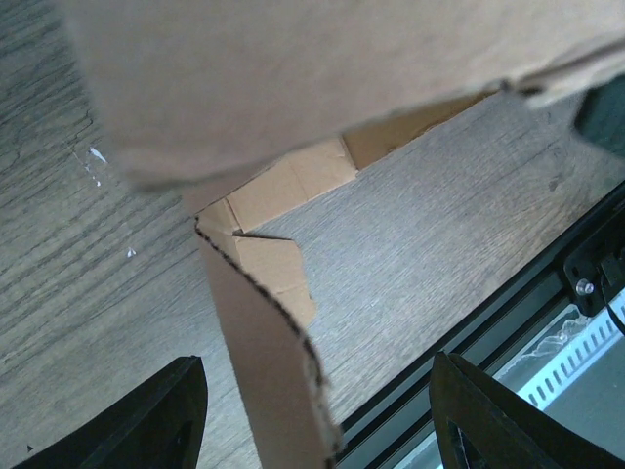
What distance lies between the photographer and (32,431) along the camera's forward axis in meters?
0.240

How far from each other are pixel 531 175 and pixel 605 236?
0.098 metres

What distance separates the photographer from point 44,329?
236 mm

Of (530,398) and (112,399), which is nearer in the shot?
(112,399)

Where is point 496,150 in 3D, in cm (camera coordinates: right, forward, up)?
(15.2, 32.0, 7.3)

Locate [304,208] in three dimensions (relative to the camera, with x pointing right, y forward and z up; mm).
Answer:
(-9, 277, 21)

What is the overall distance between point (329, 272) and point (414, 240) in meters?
0.075

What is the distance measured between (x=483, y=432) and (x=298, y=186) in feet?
0.712

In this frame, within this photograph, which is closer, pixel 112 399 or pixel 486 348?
pixel 112 399

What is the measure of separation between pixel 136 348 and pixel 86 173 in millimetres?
117

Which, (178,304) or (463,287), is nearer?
(178,304)

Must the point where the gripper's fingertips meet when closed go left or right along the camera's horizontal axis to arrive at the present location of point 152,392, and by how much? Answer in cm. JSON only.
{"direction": "left", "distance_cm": 3.1}

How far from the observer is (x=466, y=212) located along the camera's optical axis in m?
0.318

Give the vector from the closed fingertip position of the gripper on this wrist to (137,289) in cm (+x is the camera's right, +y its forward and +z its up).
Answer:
(-11.8, 15.5, 0.1)

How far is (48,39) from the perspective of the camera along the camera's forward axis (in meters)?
0.222

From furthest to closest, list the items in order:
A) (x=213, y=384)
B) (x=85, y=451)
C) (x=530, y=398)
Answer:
1. (x=530, y=398)
2. (x=213, y=384)
3. (x=85, y=451)

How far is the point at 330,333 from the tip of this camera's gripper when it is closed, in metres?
0.202

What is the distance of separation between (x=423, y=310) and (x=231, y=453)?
18.4 centimetres

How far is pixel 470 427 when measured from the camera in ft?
0.238

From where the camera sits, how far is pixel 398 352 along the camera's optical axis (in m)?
0.312

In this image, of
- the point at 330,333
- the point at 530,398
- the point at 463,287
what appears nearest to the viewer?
the point at 330,333

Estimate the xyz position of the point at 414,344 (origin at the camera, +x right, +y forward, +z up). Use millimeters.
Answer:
(81, 316, -88)

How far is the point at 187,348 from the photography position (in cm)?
26.3

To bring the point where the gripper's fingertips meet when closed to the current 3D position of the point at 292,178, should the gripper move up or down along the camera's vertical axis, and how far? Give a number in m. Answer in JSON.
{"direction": "up", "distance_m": 0.076}

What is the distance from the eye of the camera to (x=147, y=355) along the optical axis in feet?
0.838

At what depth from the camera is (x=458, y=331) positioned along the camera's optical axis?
327 mm

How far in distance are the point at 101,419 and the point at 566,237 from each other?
0.394 m
